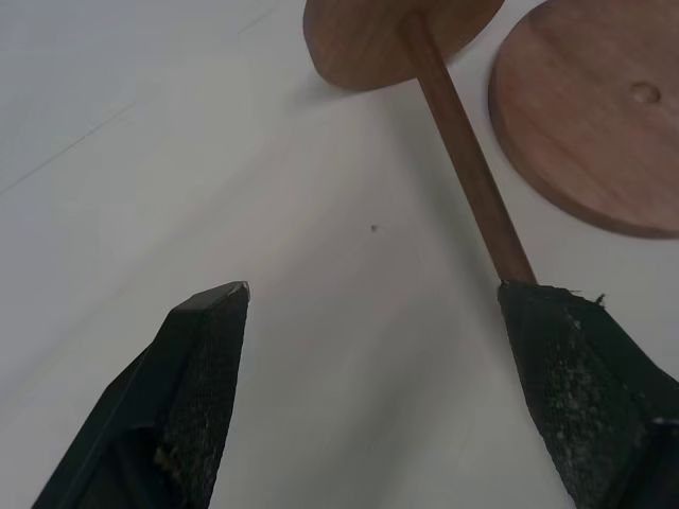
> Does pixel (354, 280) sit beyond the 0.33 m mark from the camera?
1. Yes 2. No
2
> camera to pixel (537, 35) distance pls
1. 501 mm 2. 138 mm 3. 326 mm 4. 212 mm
4
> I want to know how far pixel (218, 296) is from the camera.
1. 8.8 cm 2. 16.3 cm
1
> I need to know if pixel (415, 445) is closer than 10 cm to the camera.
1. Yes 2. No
2
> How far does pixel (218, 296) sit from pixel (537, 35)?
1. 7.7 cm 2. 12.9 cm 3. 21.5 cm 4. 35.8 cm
3
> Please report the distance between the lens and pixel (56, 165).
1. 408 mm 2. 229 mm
2
